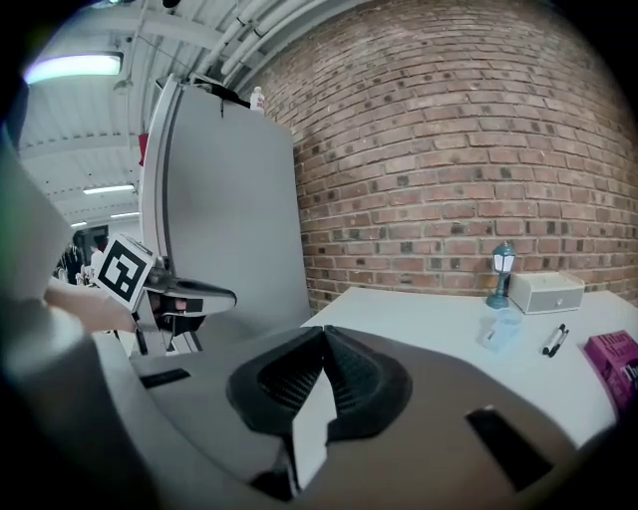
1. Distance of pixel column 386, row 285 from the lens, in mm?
It's roughly 555 mm from the lens.
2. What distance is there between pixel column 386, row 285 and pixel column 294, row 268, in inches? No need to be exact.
That's roughly 15 in.
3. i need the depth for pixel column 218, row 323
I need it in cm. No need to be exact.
I'd estimate 35 cm.
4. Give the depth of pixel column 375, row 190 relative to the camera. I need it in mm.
Roughly 516 mm.
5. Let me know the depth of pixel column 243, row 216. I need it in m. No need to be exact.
I'd say 0.43 m.
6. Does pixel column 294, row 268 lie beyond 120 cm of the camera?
No.
